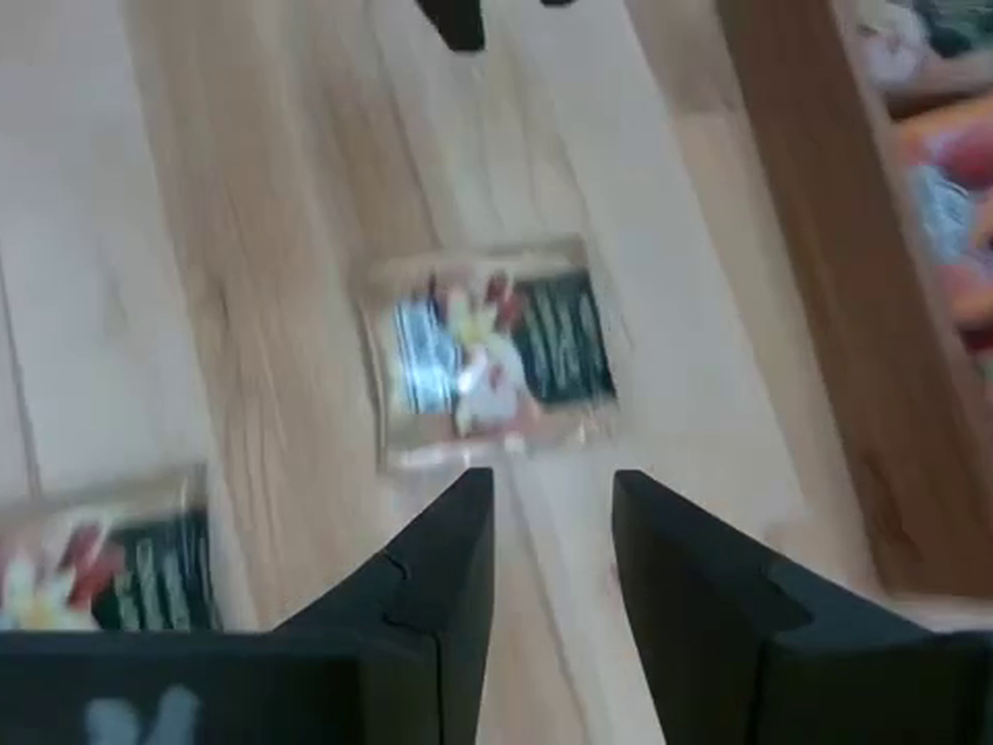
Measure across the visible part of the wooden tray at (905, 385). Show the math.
Physical size ≈ 4.4 cm
Edges: (808, 316), (936, 279)
Size in pixels = √((936 - 808)² + (316 - 279)²) = 133 px
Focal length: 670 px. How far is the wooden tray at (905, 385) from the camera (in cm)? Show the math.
Depth = focal length × physical size / size in pixels = 670 × 4.4 / 133 = 22.2 cm
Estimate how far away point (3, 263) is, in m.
0.181
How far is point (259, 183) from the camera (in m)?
0.204
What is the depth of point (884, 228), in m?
0.209
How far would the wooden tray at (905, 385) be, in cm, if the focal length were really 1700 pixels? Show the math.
Depth = focal length × physical size / size in pixels = 1700 × 4.4 / 133 = 56.2 cm
